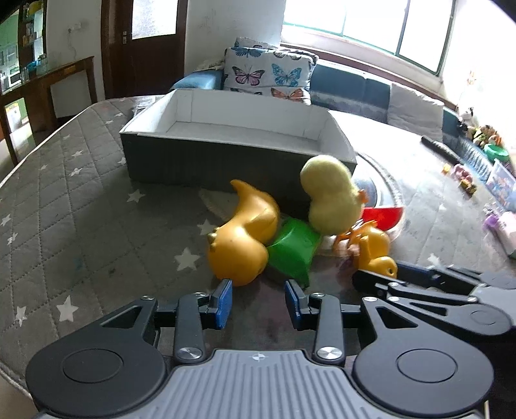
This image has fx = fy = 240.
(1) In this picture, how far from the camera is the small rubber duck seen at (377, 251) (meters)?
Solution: 0.205
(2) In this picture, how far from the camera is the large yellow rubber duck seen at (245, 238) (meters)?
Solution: 0.182
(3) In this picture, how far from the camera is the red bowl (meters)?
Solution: 0.246
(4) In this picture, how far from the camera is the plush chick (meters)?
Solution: 0.217
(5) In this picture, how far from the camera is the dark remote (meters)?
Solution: 0.544
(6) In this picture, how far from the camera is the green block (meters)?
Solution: 0.200
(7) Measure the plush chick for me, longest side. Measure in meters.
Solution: 0.077
